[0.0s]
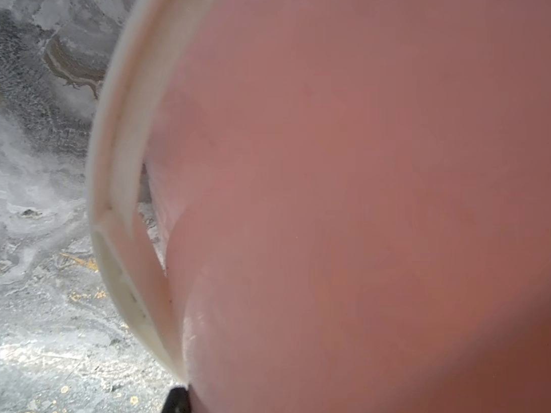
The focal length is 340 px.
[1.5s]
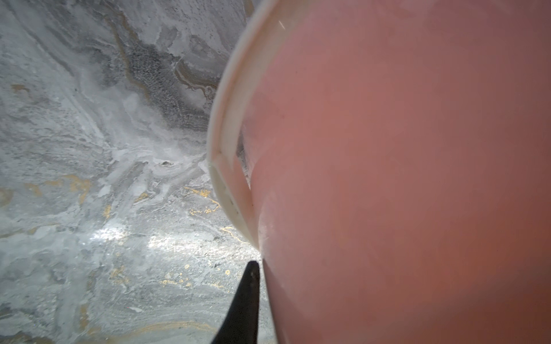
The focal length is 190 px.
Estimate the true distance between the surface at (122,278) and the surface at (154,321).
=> 53 millimeters
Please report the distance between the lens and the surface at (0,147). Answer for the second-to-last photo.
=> 145 millimeters
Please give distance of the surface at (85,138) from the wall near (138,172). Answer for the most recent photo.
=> 42 millimeters
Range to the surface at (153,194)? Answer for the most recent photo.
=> 170 millimeters
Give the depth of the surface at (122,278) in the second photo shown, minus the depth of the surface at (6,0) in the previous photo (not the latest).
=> 28 millimeters
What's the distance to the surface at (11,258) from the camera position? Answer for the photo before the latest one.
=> 152 millimeters
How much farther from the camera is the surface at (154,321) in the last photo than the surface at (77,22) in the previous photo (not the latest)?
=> 26 millimeters
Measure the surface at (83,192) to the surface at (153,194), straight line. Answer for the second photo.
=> 48 millimeters
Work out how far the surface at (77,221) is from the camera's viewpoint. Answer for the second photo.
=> 152 millimeters
